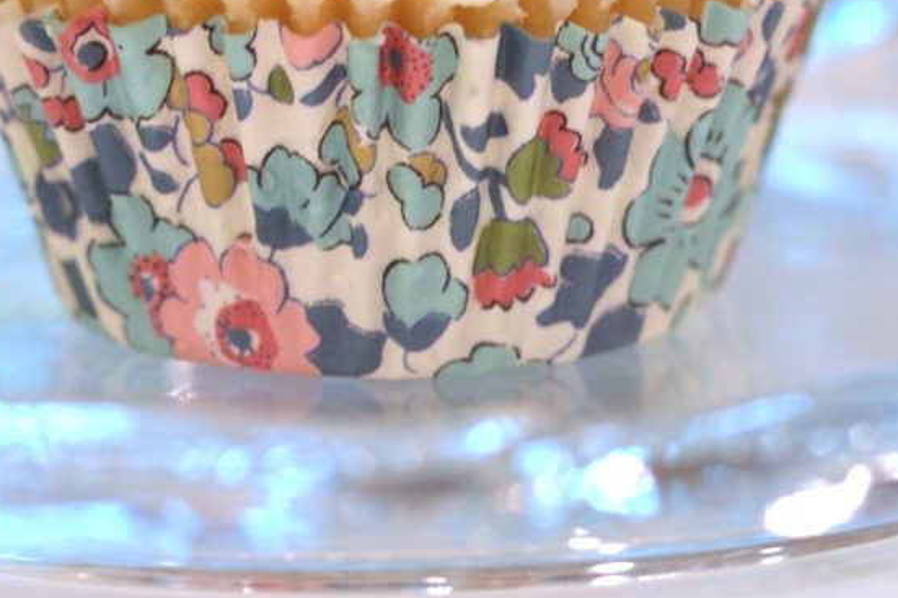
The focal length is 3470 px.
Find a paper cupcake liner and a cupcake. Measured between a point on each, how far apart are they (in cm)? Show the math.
Paper cupcake liner: at (390, 180), depth ≈ 26.9 cm
Cupcake: at (385, 41), depth ≈ 26.3 cm
Gap across the image ≈ 1.1 cm
Depth gap = 26.9 - 26.3 = 0.6 cm
Straight-line distance = sqrt(gap across the image^2 + depth gap^2) = sqrt(1.1^2 + 0.6^2) = 1.3 cm
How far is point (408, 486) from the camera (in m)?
0.231
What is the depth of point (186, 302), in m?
0.275
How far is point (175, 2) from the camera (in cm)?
26.9
